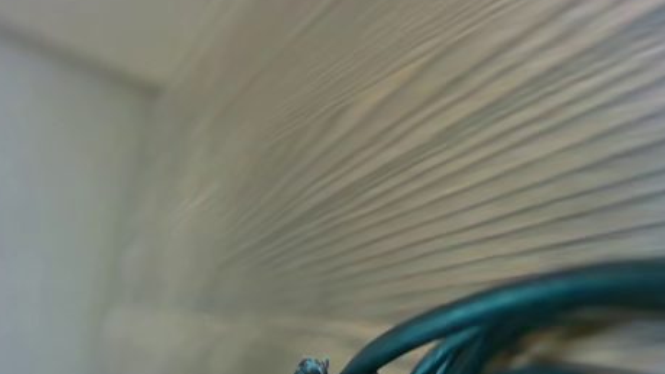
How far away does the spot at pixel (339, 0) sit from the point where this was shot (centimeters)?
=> 31.4 cm
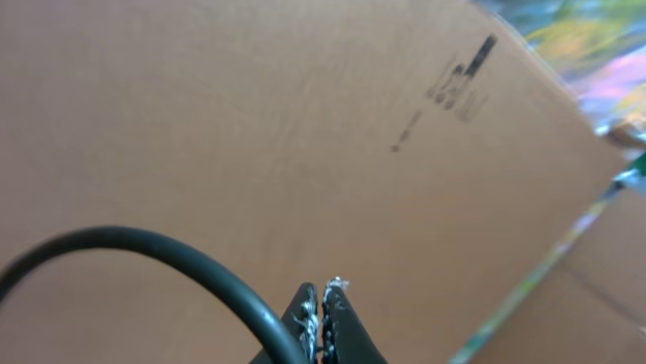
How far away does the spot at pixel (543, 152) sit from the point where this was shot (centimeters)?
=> 66.9 cm
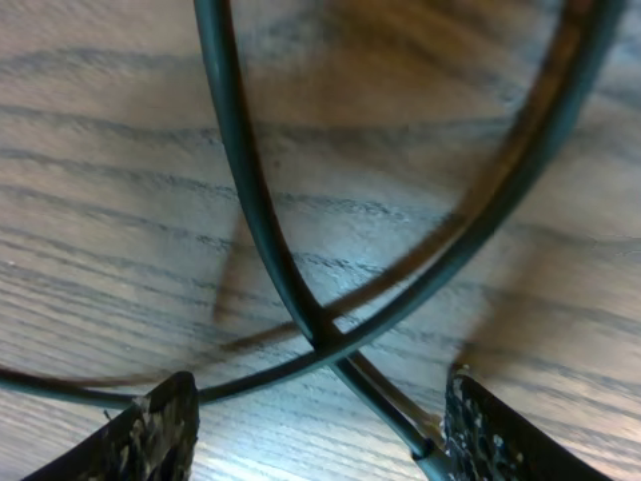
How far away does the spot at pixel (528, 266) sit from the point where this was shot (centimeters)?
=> 7.8 cm
